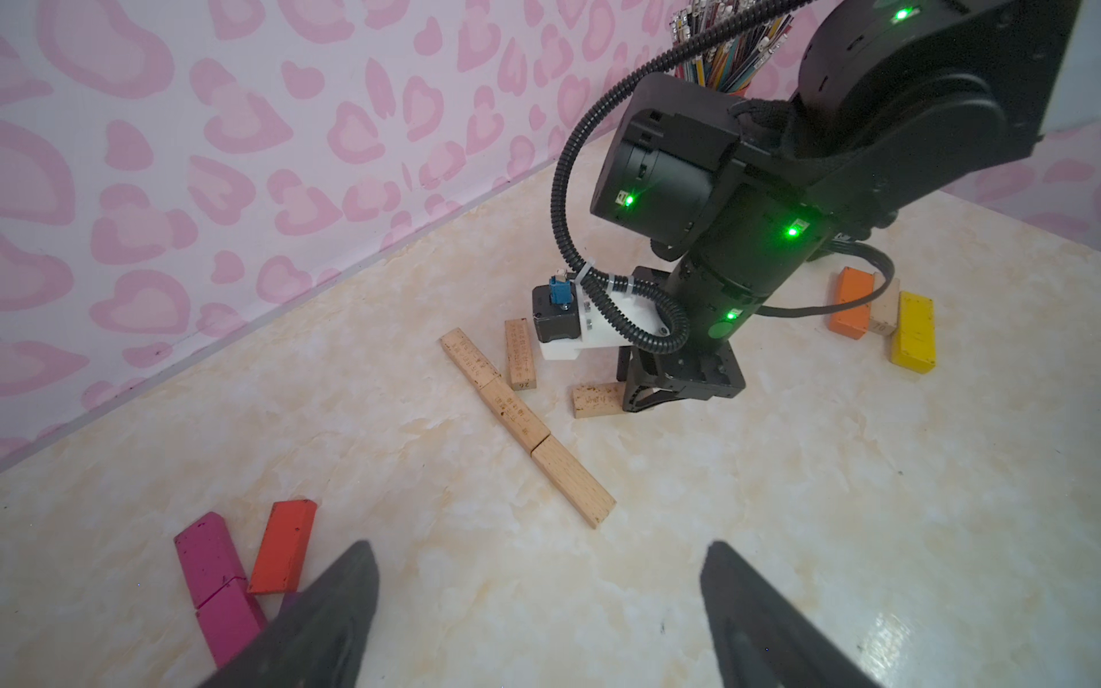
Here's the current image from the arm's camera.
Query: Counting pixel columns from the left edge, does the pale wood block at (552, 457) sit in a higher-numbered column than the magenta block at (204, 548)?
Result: Yes
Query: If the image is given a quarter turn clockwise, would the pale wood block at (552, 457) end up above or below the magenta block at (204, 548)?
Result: Below
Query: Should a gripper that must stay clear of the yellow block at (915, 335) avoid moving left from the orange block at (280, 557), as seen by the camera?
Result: No
